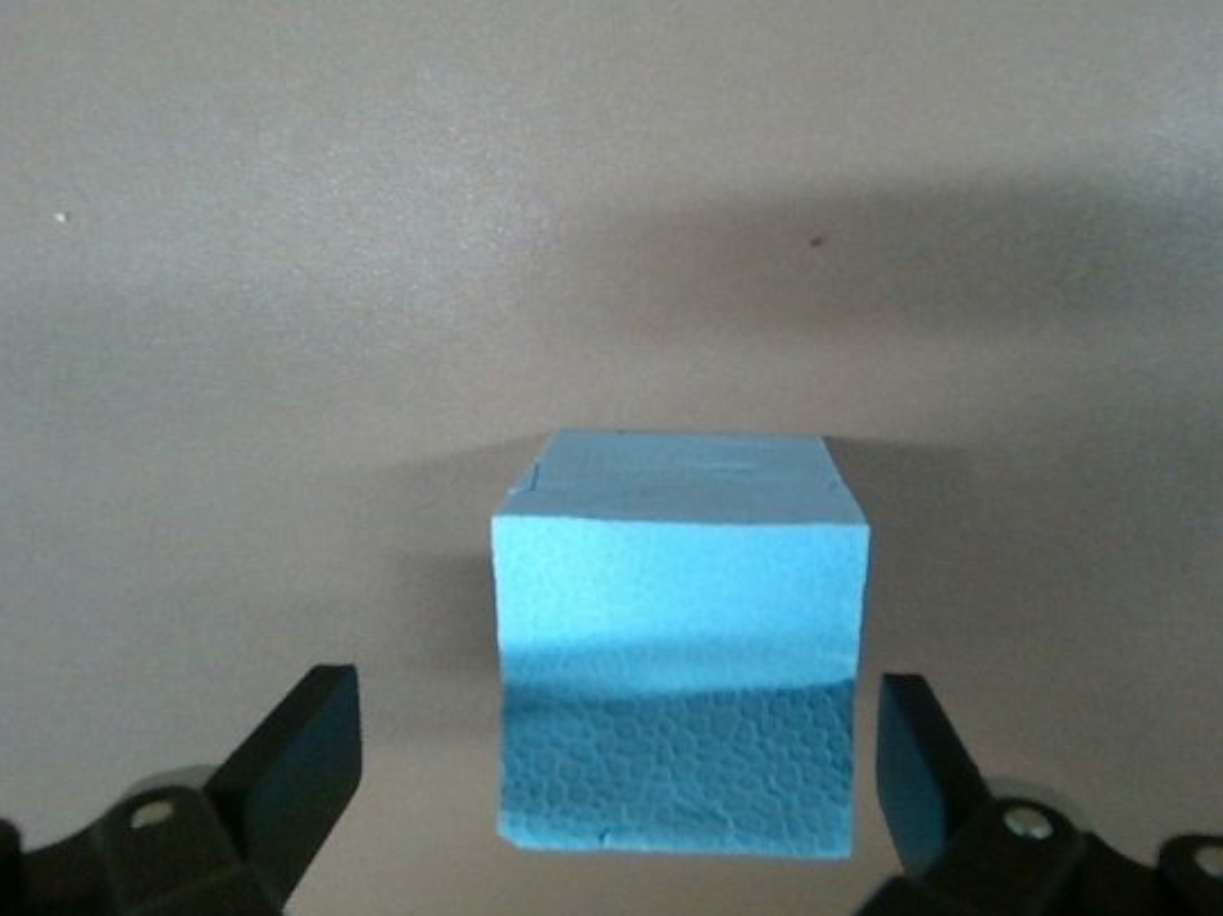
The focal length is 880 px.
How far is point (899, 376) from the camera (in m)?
0.18
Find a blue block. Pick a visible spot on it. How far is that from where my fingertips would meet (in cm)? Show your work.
Where the fingertips would meet: pixel (620, 724), depth ≈ 16.4 cm
Blue block: pixel (680, 573), depth ≈ 13.3 cm
Ahead = object depth − fingertip depth = 13.3 − 16.4 = -3.1 cm
Right of the fingertips ≈ 1.1 cm
Down from the fingertips ≈ -3.5 cm
Total distance = √(ahead² + right² + down²) = √((-3.1)² + 1.1² + (-3.5)²) = 4.8 cm
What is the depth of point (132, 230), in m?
0.18
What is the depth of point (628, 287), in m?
0.18
